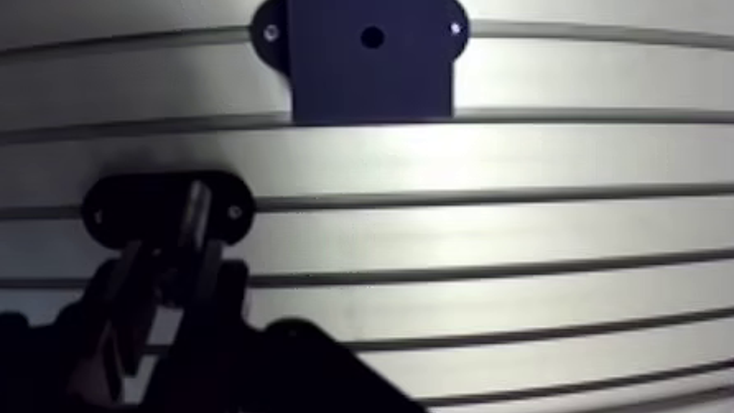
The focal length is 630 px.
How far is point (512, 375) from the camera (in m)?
0.409
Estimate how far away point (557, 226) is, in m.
0.371
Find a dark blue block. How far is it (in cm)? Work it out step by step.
Pixel: (371, 2)
Endpoints: (289, 41), (453, 38)
Size in pixels = sqrt((453 - 289)^2 + (41 - 38)^2) = 164 px
Actual size: about 7.4 cm
Distance from the camera = focal length * actual size / size in pixels = 630 * 7.4 / 164 = 28.4 cm
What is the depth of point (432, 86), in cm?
27.7
